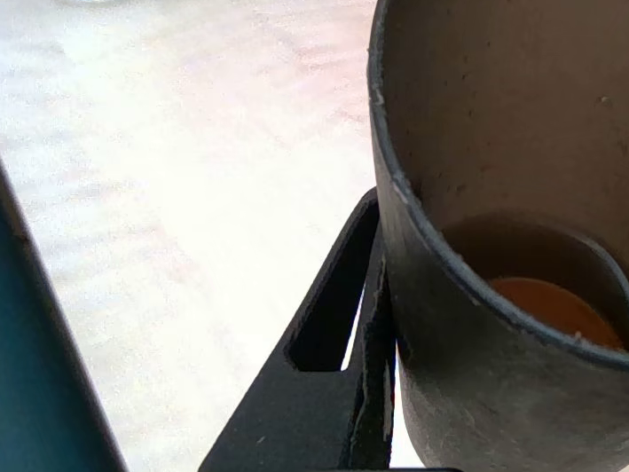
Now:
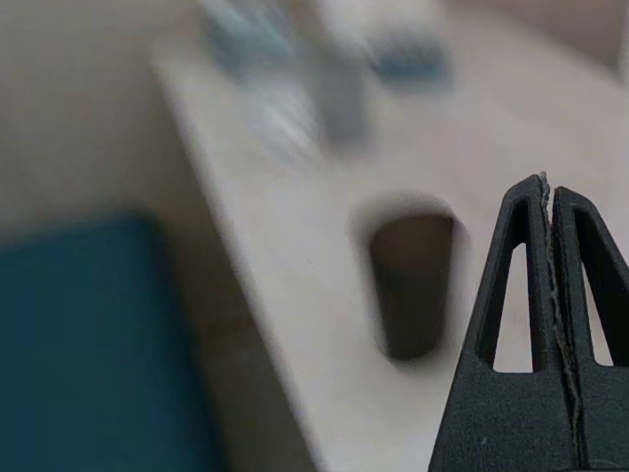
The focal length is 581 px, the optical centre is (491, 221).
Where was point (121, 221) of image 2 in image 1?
out of view
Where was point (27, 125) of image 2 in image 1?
out of view
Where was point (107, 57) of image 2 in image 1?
out of view
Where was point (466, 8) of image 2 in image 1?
out of view
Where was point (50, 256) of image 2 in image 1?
out of view
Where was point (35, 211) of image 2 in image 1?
out of view
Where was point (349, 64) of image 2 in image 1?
out of view
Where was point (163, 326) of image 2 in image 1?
out of view
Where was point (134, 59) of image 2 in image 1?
out of view
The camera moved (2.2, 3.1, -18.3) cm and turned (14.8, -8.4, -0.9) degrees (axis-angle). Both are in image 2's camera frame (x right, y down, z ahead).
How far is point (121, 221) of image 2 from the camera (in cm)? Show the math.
Same point in image 1: out of view, so can't triangulate
Depth ≈ 107.9 cm
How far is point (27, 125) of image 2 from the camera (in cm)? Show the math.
Same point in image 1: out of view, so can't triangulate
Depth ≈ 103.3 cm
